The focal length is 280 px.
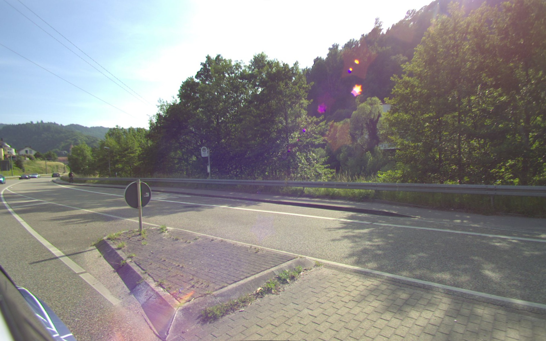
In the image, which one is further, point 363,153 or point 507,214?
point 363,153

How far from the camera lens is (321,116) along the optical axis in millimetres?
19300

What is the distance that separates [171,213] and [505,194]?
37.4 ft

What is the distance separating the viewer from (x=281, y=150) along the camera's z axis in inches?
711

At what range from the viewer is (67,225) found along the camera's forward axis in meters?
8.40

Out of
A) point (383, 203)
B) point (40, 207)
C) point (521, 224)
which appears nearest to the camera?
point (521, 224)

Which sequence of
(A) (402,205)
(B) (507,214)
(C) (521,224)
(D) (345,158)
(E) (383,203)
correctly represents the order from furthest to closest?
(D) (345,158)
(E) (383,203)
(A) (402,205)
(B) (507,214)
(C) (521,224)

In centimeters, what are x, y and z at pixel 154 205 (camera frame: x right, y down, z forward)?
(-558, 169, 1386)

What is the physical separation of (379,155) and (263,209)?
3690 centimetres

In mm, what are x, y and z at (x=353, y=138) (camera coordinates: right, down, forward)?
(16000, -5706, 53318)

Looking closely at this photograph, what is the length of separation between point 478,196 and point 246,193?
12.0 m

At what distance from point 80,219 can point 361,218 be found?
9203mm

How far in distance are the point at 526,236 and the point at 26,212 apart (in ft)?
53.4

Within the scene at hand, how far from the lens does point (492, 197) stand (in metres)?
9.40

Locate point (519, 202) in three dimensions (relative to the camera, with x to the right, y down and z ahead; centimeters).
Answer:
(776, 98, 879)

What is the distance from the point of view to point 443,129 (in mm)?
12053

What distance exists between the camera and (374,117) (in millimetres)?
48726

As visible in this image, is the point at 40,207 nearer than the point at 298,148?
Yes

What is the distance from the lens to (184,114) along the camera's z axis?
29767 mm

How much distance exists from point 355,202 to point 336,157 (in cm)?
4748

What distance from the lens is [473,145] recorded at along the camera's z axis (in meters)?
12.5

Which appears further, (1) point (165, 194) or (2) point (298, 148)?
(1) point (165, 194)

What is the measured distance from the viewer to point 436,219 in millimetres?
8778
